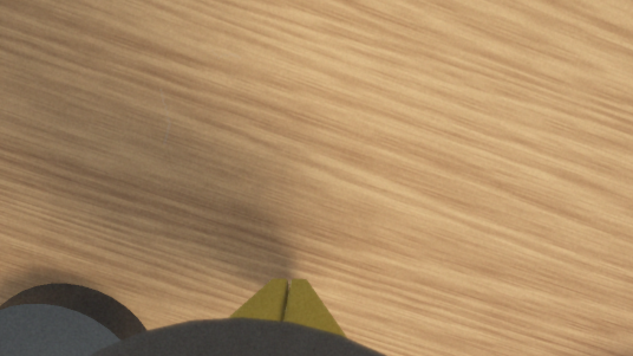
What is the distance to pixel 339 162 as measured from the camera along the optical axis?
0.415 ft

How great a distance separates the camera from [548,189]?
12.8 cm

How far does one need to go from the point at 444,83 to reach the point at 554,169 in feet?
0.139

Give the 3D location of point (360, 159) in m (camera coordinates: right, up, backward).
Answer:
(0.013, 0.006, -0.126)

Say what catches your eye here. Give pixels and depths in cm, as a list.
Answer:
- cap (44,332): 13.0 cm

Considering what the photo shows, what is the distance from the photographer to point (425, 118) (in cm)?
12.2

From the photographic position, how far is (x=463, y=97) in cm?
12.1

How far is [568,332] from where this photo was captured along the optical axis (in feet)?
0.461

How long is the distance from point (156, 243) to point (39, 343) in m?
0.045

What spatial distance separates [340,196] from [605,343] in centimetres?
10.1

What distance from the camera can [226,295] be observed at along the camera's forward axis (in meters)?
0.139

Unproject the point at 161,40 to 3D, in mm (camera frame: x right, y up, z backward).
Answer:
(-43, 38, -118)

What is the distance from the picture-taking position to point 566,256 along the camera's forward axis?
133mm

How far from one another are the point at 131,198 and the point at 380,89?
0.267ft

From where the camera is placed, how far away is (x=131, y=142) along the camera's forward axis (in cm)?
12.6
